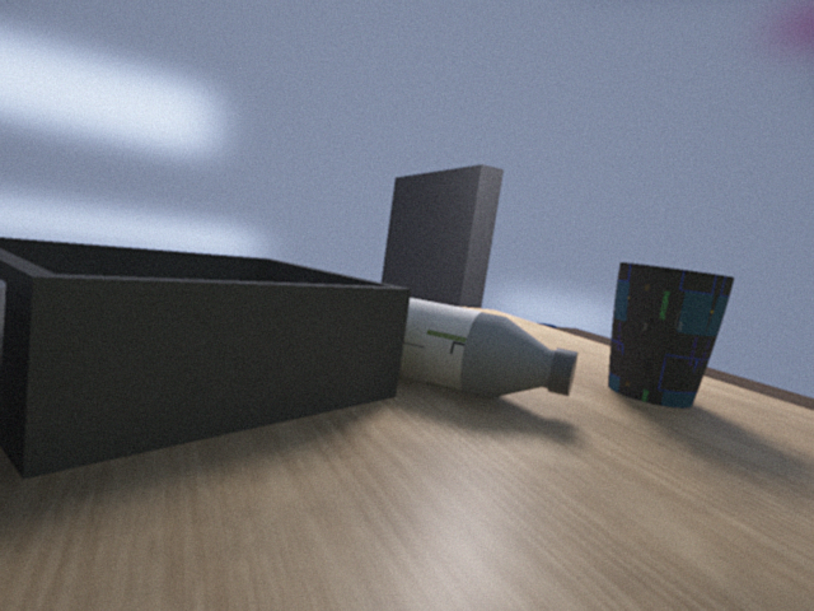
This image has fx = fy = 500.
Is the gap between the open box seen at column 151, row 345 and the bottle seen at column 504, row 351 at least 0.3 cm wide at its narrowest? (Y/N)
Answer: Y.
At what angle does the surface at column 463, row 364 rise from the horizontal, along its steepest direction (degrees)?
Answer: 82
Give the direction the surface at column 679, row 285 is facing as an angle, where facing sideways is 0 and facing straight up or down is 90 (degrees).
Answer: 2
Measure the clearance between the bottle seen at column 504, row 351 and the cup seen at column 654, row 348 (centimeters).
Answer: 9.0
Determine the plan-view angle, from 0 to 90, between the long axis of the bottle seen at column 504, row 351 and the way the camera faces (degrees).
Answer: 67
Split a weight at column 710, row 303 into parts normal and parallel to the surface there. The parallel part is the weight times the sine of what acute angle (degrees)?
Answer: 86
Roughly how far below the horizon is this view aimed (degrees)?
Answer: 7
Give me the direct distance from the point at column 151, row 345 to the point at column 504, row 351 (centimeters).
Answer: 20.6
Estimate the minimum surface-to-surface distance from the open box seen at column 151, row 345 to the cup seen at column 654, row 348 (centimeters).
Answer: 19.8
